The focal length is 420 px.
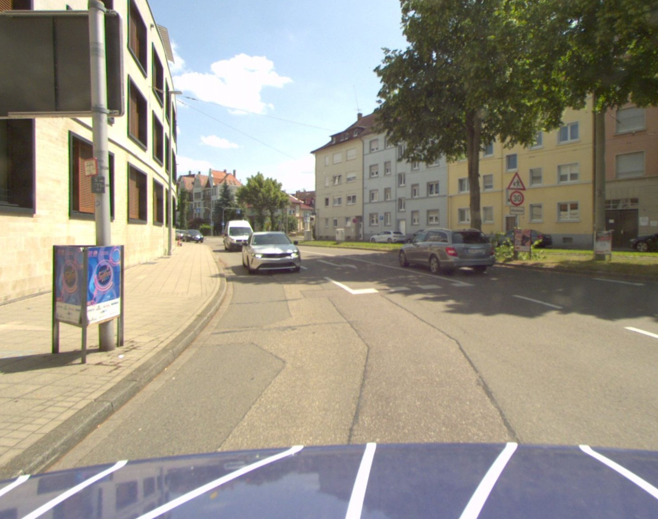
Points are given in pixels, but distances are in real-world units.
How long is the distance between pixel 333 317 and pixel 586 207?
94.3ft

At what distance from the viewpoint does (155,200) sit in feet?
68.7

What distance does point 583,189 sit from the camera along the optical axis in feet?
94.8

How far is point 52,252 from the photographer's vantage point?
32.9 feet

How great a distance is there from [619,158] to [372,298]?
2691 centimetres

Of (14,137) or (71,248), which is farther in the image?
(71,248)

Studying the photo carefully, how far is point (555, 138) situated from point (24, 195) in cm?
3326

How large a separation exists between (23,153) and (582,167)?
32.3 m

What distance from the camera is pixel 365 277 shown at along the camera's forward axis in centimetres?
1371

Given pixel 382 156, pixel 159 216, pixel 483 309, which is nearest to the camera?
pixel 483 309

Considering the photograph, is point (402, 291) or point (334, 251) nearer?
point (402, 291)

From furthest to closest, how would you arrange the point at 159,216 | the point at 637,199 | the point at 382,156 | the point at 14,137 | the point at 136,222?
the point at 382,156 → the point at 637,199 → the point at 159,216 → the point at 136,222 → the point at 14,137

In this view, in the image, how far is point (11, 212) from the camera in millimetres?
8917

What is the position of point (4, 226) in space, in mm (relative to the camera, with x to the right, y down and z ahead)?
(-5919, -634, 8386)

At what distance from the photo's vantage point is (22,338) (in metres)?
6.62

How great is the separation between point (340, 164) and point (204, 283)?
157 ft

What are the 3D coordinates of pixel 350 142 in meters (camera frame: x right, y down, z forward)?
(3.27, -15.91, 55.49)

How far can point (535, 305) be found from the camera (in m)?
7.78

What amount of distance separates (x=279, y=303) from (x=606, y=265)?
10.4 m

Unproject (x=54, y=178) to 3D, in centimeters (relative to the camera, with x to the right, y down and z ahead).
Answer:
(-610, -186, 1004)

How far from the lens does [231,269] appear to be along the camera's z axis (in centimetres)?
1752

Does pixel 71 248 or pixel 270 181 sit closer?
pixel 71 248

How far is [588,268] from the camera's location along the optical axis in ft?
38.6
